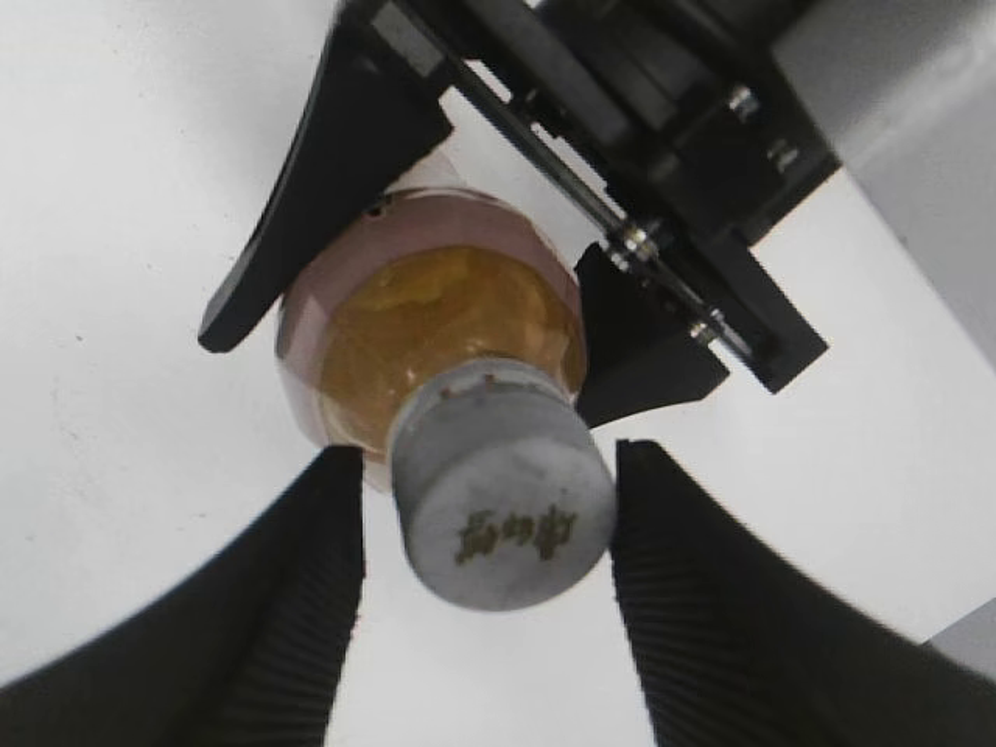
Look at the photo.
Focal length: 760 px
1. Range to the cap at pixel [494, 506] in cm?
From the viewpoint of this photo, the cap at pixel [494, 506] is 10.0 centimetres away.
